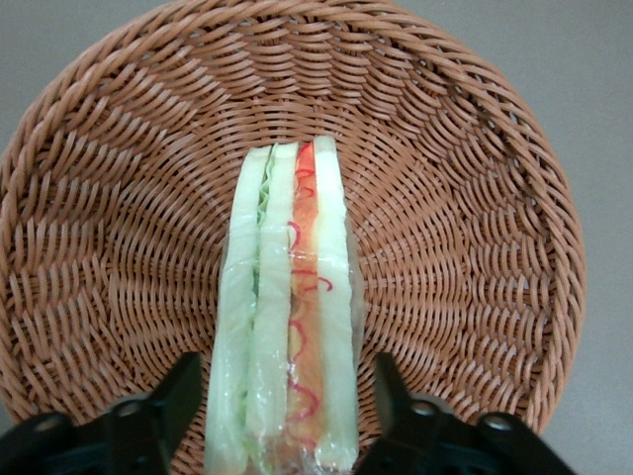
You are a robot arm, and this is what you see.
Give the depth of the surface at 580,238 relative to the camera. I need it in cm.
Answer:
I'd say 18.2 cm.
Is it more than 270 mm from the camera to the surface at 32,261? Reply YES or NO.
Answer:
NO
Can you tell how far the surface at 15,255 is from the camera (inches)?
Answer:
I'd estimate 7.4 in.
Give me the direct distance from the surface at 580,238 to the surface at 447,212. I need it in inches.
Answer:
Around 2.6 in, point to point.
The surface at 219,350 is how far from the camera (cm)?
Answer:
Depth: 13.2 cm.
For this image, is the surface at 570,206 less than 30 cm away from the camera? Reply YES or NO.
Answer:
YES
